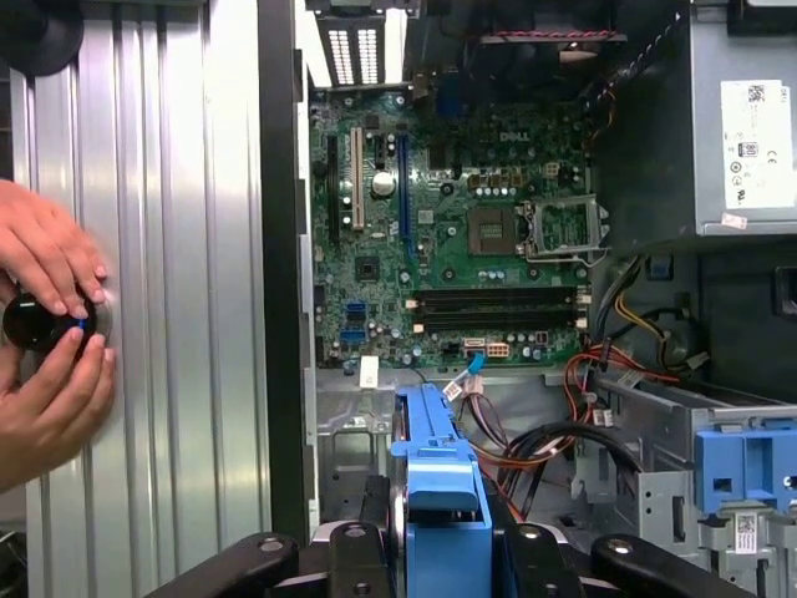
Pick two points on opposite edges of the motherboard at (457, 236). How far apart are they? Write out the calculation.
True size ≈ 22.0 cm
Endpoints: (457, 117), (459, 365)
Apparent size = √((459 − 457)² + (365 − 117)²) = 248 px
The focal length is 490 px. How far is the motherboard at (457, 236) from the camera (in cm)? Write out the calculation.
Distance = focal length × true size / apparent size = 490 × 22.0 / 248 = 43.5 cm
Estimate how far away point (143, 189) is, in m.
0.45
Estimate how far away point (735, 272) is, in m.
0.40
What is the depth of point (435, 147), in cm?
43.6
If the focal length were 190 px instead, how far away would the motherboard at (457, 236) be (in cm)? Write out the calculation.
Distance = focal length × true size / apparent size = 190 × 22.0 / 248 = 16.9 cm
